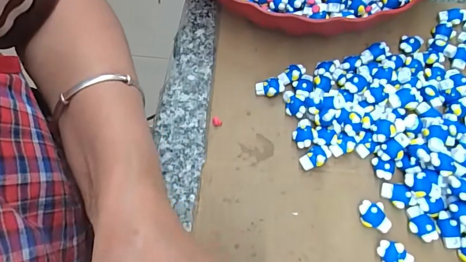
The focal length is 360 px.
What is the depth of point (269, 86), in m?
0.276
